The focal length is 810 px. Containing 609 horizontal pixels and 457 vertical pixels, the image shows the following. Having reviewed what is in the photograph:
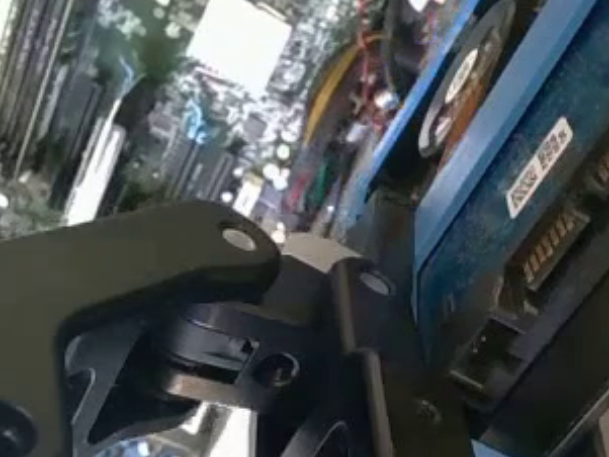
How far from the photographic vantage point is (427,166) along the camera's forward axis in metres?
0.171

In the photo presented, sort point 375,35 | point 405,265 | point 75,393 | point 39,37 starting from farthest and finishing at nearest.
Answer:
point 39,37, point 375,35, point 405,265, point 75,393

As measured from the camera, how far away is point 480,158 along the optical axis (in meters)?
0.130

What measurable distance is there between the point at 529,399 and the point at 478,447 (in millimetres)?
10

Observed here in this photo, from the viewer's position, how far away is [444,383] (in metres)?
0.097

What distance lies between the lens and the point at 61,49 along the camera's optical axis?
1.636 feet

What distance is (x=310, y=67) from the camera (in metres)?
0.482

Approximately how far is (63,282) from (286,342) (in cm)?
3.2

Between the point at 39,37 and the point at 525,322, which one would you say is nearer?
the point at 525,322

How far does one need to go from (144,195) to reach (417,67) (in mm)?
219

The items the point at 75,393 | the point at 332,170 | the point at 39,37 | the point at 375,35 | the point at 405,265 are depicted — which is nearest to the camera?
the point at 75,393

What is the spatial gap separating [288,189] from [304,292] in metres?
0.395

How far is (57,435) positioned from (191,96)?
439mm

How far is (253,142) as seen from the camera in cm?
50.6

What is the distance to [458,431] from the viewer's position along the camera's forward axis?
0.089m

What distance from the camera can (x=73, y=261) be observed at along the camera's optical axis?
93 mm

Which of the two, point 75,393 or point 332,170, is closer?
point 75,393

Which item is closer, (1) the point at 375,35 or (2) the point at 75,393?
(2) the point at 75,393

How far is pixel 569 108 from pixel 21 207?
48.9cm

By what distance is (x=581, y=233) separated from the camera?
0.339ft

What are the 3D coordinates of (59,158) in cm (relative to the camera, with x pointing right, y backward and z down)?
(-14.8, -52.9, -4.2)

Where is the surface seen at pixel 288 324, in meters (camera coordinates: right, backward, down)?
(-0.002, -0.109, 0.013)

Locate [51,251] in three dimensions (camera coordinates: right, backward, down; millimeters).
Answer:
(-27, -93, 3)
